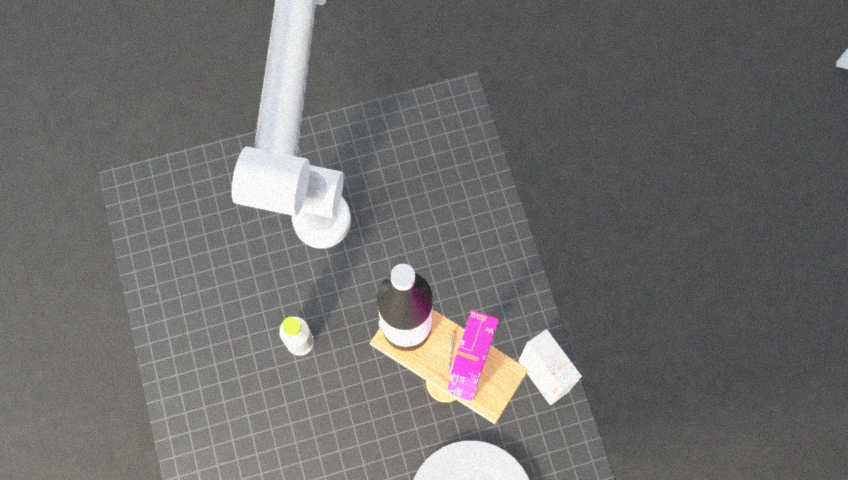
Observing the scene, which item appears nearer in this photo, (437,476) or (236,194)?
(236,194)

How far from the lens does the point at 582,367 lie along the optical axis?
8.417 feet

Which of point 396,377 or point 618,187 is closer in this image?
point 396,377

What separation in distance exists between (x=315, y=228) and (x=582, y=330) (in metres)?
1.00

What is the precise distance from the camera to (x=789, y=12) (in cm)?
286.2

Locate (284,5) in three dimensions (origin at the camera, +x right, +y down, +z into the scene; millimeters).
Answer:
(-206, -347, 1516)

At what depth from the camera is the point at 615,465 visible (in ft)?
8.18

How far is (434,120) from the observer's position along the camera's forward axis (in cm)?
195.1

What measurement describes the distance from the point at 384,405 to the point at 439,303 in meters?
0.21

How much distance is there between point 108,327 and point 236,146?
89.2 cm

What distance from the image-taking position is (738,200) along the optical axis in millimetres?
2697

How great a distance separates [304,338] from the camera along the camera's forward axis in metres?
1.73

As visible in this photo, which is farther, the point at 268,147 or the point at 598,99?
the point at 598,99

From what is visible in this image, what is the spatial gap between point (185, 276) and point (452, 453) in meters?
0.58

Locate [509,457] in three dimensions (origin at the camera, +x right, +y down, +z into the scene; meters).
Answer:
(0.146, 0.371, 1.747)

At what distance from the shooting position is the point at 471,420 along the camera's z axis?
178.2 centimetres

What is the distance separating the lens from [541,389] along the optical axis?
5.835 feet
